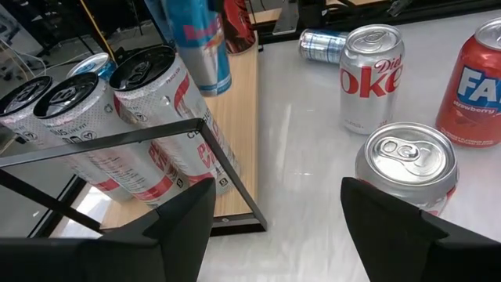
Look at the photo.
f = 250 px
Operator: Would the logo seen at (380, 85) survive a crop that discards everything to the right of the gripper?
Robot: no
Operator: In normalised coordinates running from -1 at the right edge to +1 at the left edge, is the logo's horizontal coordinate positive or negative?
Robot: negative
